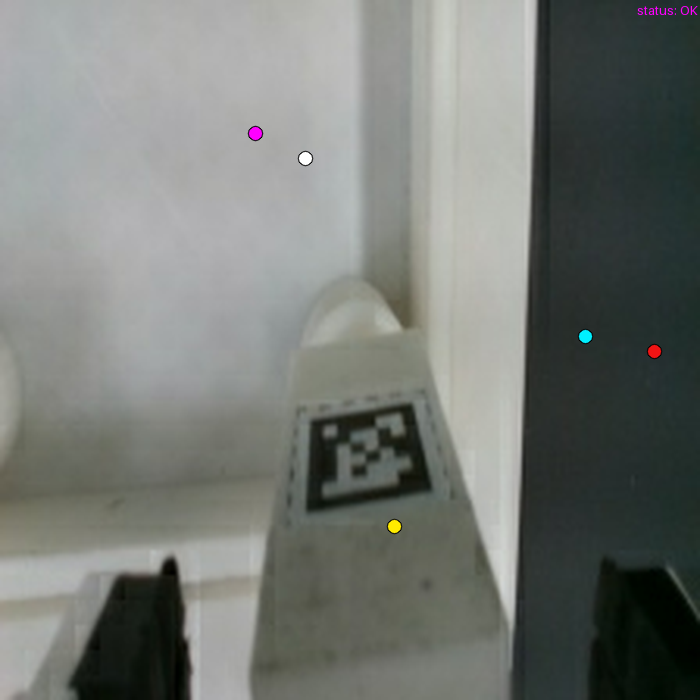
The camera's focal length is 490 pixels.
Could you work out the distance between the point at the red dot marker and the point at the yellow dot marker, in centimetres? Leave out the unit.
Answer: 14.1
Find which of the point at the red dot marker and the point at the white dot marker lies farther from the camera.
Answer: point at the red dot marker
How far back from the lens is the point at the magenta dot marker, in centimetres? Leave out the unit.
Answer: 14.8
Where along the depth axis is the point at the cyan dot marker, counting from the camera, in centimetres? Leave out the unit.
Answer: 17.0
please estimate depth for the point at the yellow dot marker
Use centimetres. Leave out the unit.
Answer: 7.4
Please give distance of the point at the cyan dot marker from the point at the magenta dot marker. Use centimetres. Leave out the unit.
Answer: 11.7
